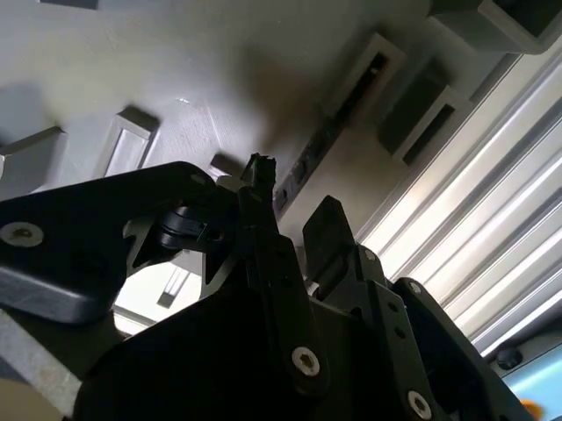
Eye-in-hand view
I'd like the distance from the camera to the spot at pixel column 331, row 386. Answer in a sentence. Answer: Relative to the camera, the spot at pixel column 331, row 386 sits at a depth of 6.6 cm.
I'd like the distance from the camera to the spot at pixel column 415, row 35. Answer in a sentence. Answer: Relative to the camera, the spot at pixel column 415, row 35 sits at a depth of 14.9 cm.
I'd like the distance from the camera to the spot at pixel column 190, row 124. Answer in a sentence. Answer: Relative to the camera, the spot at pixel column 190, row 124 sits at a depth of 16.7 cm.
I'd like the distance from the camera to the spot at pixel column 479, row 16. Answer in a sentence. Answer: Relative to the camera, the spot at pixel column 479, row 16 sits at a depth of 11.5 cm.
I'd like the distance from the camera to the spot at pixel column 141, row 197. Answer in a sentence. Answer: Relative to the camera, the spot at pixel column 141, row 197 sits at a depth of 8.9 cm.
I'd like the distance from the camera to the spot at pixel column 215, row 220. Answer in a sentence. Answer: Relative to the camera, the spot at pixel column 215, row 220 sits at a depth of 10.3 cm.
